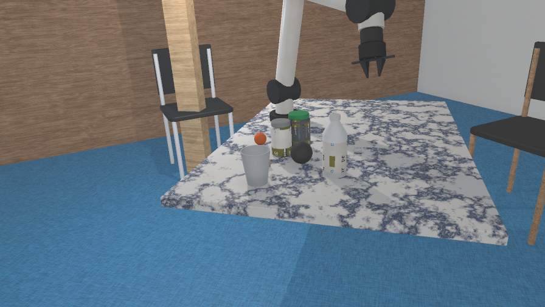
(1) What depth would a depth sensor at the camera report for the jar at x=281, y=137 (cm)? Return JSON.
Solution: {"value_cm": 116.6}
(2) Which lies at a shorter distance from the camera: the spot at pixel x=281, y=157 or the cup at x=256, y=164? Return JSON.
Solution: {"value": "cup at x=256, y=164"}
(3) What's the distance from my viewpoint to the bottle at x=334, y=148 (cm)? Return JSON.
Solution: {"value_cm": 100.5}
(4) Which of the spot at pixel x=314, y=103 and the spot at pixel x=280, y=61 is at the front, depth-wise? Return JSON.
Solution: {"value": "spot at pixel x=280, y=61"}
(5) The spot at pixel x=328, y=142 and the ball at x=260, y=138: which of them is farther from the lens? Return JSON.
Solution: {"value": "ball at x=260, y=138"}
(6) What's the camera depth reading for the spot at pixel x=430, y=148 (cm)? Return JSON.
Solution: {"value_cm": 120.3}
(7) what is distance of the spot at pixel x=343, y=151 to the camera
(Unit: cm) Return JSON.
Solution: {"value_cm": 101.6}
